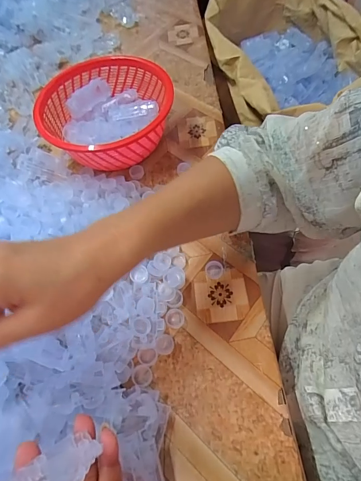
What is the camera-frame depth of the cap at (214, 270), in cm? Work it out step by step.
Edge pixels: (204, 270), (224, 270)
Physical span parallel to the image plane ≈ 2.3 cm
Span in pixels = 224 − 204 = 20 px
Focal length ≈ 330 px
Depth = focal length × physical span ÷ span in pixels = 330 × 2.3 ÷ 20 = 37.9 cm
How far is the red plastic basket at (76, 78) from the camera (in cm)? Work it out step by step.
Edge pixels: (32, 110), (170, 110)
Physical span parallel to the image plane ≈ 19.3 cm
Span in pixels = 170 − 32 = 138 px
Depth = focal length × physical span ÷ span in pixels = 330 × 19.3 ÷ 138 = 46.2 cm
